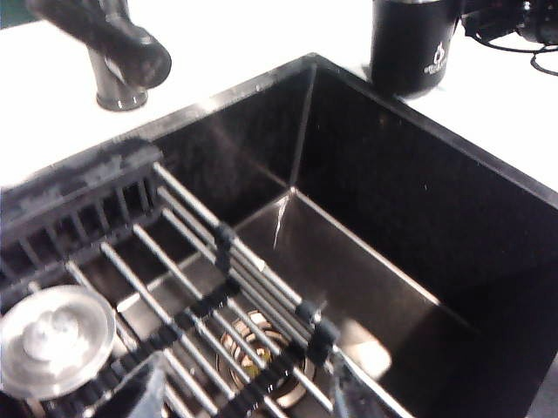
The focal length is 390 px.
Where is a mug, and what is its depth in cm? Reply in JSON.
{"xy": [411, 44], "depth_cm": 40.6}
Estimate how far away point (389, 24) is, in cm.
40.2
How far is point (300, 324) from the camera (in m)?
0.30
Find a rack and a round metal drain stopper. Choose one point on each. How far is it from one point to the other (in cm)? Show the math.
Rack: pixel (218, 296), depth ≈ 34.4 cm
Round metal drain stopper: pixel (54, 340), depth ≈ 28.6 cm
Offset in the image plane ≈ 10.9 cm
Depth offset = 34.4 − 28.6 = 5.8 cm
Total distance = √(offset in the image plane² + depth offset²) = √(10.9² + 5.8²) = 12.3 cm
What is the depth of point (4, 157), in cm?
33.3
